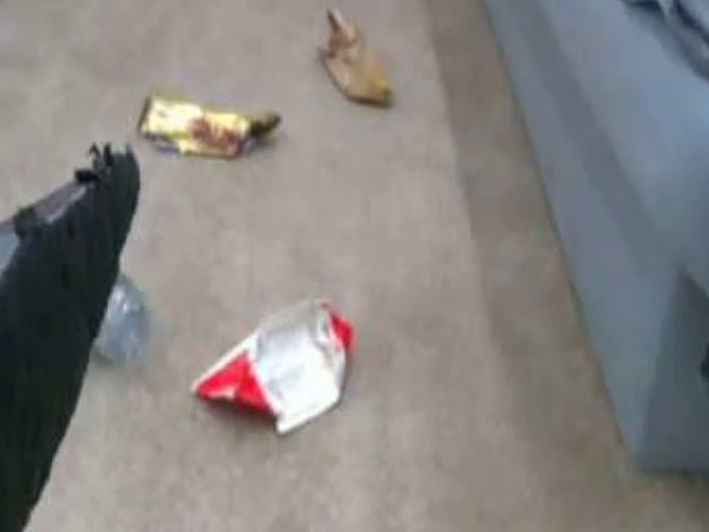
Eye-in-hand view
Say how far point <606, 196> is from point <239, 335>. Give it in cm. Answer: 40.1 cm
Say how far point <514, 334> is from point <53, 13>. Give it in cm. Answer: 99.8 cm
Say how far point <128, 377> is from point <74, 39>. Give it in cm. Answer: 70.1 cm
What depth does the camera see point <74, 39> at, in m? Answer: 1.300 m
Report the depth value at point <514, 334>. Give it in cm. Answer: 83.5 cm
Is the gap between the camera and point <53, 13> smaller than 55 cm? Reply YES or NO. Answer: NO
